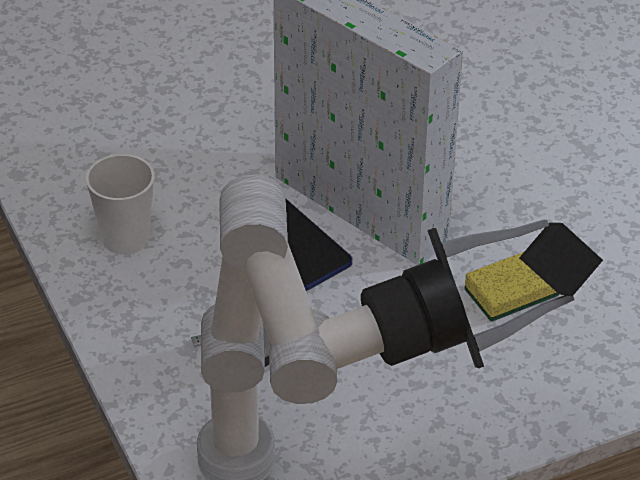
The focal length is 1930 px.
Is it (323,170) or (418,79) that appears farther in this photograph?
(323,170)

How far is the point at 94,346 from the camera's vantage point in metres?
2.058

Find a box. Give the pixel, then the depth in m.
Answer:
(367,118), 2.070 m

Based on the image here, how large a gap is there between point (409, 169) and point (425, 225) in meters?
0.078

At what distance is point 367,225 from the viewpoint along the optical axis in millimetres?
2175

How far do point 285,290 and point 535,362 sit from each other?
1.441 ft

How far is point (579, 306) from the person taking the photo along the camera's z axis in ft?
6.911

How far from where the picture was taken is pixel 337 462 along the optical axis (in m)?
1.946

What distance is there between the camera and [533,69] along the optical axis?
7.878 ft

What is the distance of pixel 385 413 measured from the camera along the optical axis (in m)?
1.994

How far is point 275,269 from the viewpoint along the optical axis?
5.577 feet

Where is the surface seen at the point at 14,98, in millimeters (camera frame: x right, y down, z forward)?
(-373, -173, 2353)

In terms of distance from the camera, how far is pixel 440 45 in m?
1.991

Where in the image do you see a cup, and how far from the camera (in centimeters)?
[122,201], 208.8 centimeters

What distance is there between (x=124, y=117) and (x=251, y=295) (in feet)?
2.088

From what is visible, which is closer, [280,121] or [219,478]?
[219,478]

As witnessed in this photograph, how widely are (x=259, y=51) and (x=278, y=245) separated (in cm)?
77.0

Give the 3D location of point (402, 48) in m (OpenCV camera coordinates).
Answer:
(0.085, -0.197, 1.987)

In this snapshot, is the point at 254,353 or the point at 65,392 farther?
the point at 65,392
